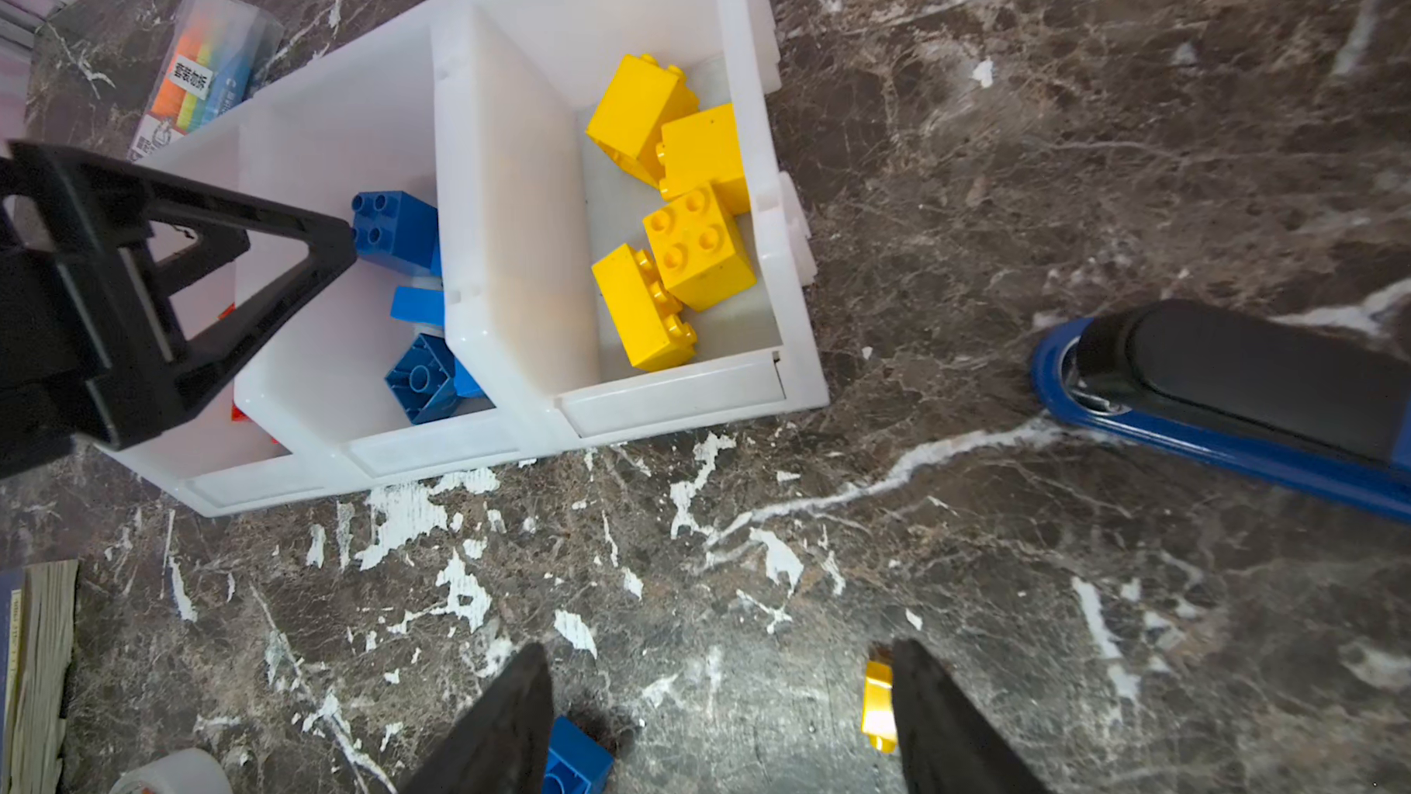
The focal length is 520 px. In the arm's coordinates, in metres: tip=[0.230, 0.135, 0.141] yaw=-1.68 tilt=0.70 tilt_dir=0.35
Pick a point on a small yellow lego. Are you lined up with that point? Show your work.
Small yellow lego: pixel (693, 228)
Where the gripper would land if it went straight down: (824, 549)
Offset right in the image ≈ -0.041 m
Offset up in the image ≈ 0.120 m
Image right, in the arm's axes = (cos(yaw), sin(yaw)) = (cos(-1.68), sin(-1.68)) = (-0.109, -0.994)
Image up, in the arm's axes = (-sin(yaw), cos(yaw)) = (0.994, -0.109)
Move = offset right × image right + offset up × image up = -0.041 × (-0.109, -0.994) + 0.120 × (0.994, -0.109) = (0.124, 0.028) m
New position = tip + move = (0.230, 0.135) + (0.124, 0.028) = (0.354, 0.163) m
Length of the move = √(0.124² + 0.028²) = 0.127 m
Lined up (within 0.02 m)? 0.127 ≥ 0.02, so no
